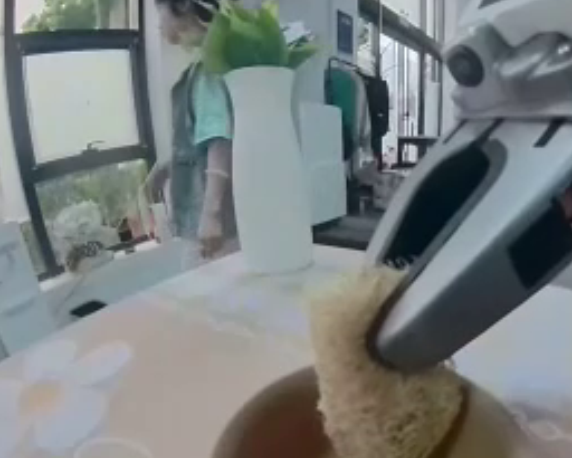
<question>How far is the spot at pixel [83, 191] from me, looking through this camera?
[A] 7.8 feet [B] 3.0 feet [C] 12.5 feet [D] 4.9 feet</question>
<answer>[A] 7.8 feet</answer>
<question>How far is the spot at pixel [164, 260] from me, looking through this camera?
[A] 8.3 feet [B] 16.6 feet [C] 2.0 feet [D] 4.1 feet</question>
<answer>[A] 8.3 feet</answer>
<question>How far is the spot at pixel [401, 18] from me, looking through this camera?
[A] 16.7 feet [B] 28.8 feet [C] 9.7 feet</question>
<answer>[A] 16.7 feet</answer>
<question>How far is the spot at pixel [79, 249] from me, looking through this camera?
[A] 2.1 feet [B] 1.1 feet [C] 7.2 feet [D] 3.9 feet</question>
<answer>[C] 7.2 feet</answer>
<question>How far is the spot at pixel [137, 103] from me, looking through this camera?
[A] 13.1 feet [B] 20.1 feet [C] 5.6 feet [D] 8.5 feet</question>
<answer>[D] 8.5 feet</answer>
